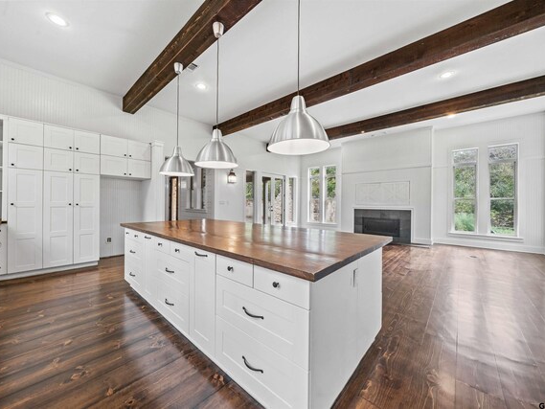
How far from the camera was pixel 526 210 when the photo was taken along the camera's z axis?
561 cm

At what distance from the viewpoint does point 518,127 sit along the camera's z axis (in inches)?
224

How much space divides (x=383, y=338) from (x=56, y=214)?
4758mm

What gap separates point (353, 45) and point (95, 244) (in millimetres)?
5077

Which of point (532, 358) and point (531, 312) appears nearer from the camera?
point (532, 358)

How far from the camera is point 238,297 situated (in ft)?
4.68

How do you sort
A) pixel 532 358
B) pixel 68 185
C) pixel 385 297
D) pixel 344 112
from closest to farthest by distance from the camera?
pixel 532 358 → pixel 385 297 → pixel 68 185 → pixel 344 112

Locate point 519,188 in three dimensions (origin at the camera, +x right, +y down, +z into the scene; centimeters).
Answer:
(579, -38, 567)

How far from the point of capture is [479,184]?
6.17m

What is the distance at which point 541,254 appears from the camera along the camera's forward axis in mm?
5412

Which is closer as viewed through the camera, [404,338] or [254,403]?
[254,403]

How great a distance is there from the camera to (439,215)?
263 inches

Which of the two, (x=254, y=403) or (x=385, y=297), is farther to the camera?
(x=385, y=297)

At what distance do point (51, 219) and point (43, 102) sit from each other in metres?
1.93

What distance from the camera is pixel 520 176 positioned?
18.6 ft

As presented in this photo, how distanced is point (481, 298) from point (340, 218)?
514 cm

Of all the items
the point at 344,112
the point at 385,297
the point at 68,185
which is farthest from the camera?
the point at 344,112

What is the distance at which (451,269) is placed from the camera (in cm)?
420

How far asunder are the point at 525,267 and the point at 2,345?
714 cm

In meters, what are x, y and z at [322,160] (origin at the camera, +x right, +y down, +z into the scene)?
(1.83, -1.64, 8.71)

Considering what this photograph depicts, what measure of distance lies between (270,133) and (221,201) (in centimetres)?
248

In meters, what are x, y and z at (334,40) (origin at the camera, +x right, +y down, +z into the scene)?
(0.77, -2.05, 2.93)

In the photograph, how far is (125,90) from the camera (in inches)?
166
